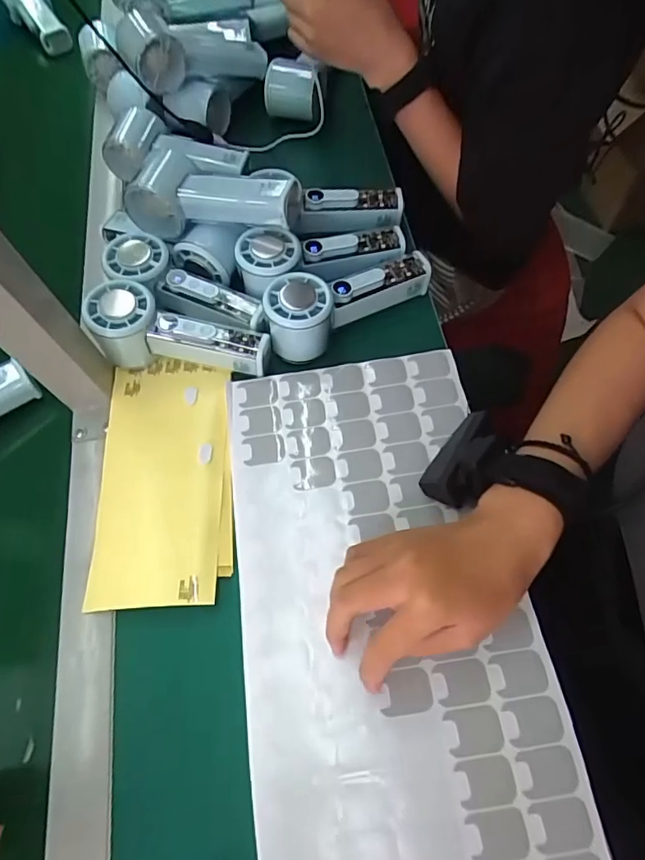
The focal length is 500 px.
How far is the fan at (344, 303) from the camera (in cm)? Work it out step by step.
Edge pixels: (264, 315), (430, 276)
Actual size: about 15.1 cm
Apparent size = sqrt((430 - 264)^2 + (315 - 276)^2) = 171 px
Depth = focal length * actual size / apparent size = 500 * 15.1 / 171 = 44.2 cm
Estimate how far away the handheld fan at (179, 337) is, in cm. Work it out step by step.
Edge pixels: (82, 302), (264, 374)
Actual size: about 17.2 cm
Apparent size = sqrt((264 - 82)^2 + (374 - 302)^2) = 196 px
Depth = focal length * actual size / apparent size = 500 * 17.2 / 196 = 43.9 cm
